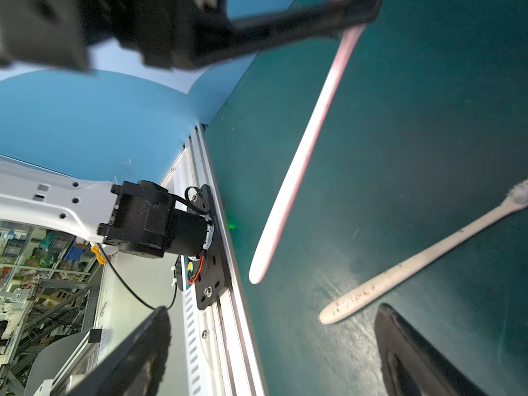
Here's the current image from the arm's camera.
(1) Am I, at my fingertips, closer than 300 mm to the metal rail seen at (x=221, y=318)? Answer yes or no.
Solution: Yes
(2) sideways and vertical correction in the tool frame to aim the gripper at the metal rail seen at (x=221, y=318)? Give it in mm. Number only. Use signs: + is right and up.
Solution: (-63, -199)
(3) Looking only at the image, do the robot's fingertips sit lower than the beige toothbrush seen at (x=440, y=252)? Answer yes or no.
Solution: Yes
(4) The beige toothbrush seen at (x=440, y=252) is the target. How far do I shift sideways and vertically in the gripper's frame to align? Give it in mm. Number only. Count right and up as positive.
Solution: (125, -29)
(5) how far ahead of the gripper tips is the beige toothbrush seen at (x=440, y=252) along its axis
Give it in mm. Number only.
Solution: 72
